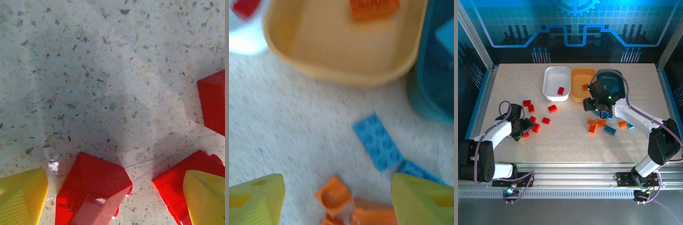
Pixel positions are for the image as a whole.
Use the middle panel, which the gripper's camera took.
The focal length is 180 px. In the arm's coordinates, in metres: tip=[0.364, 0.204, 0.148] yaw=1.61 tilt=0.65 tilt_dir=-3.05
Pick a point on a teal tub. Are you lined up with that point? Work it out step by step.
Teal tub: pixel (427, 94)
Going straight down, the gripper lands at: (341, 163)
Error right in the picture ≈ 0.082 m
Error up in the picture ≈ 0.065 m
Picture right, in the arm's axes = (cos(yaw), sin(yaw)) = (cos(1.61), sin(1.61)) = (-0.039, 0.999)
Picture up, in the arm's axes = (-sin(yaw), cos(yaw)) = (-0.999, -0.039)
Move = error right · picture right + error up · picture up = 0.082 · (-0.039, 0.999) + 0.065 · (-0.999, -0.039) = (-0.068, 0.079) m
New position = tip + move = (0.364, 0.204) + (-0.068, 0.079) = (0.296, 0.283) m
Length of the move = √((-0.068)² + 0.079²) = 0.104 m
Lined up (within 0.02 m)? 0.104 ≥ 0.02, so no
